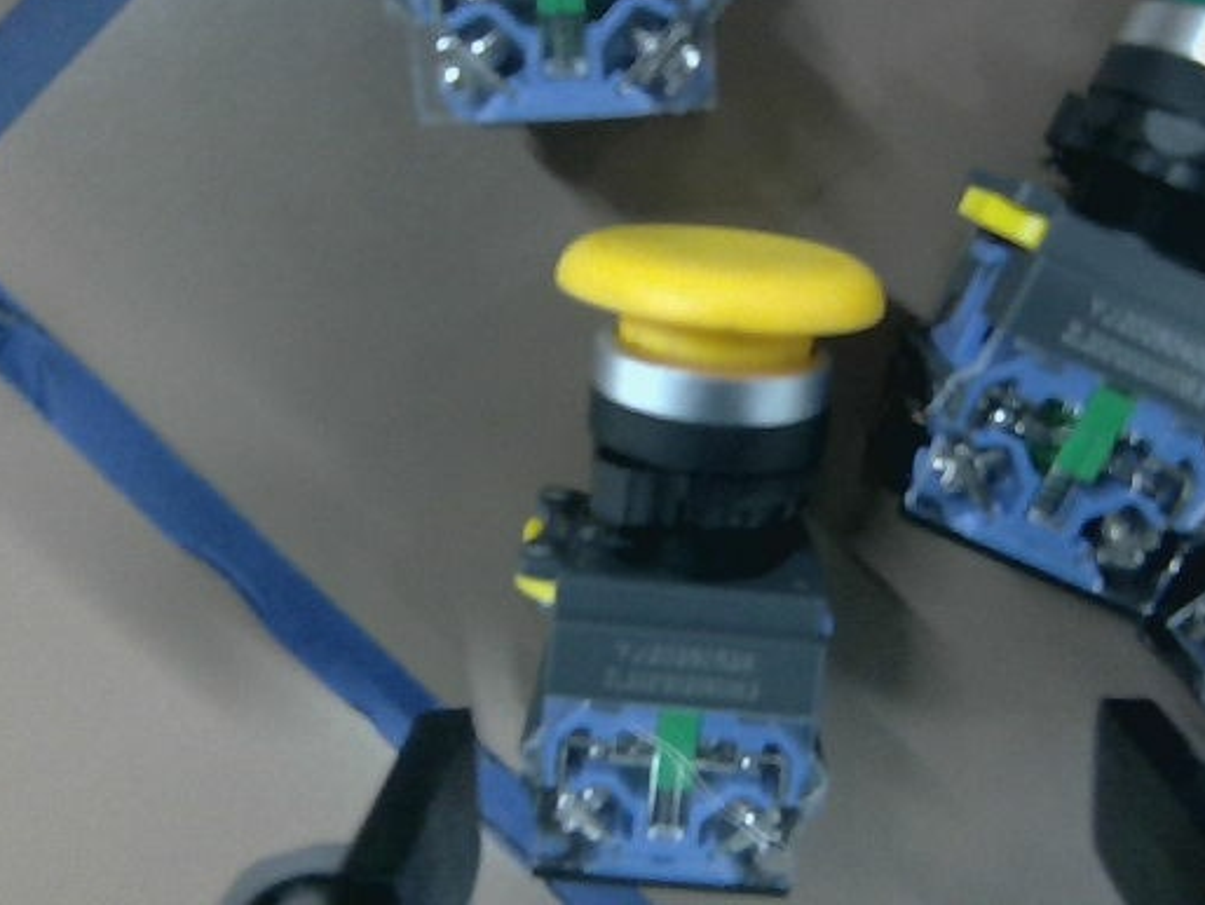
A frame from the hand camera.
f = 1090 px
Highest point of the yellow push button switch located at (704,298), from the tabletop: 3.5 centimeters
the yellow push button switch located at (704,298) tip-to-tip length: 3.6 centimeters
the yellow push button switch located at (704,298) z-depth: 11.5 centimeters
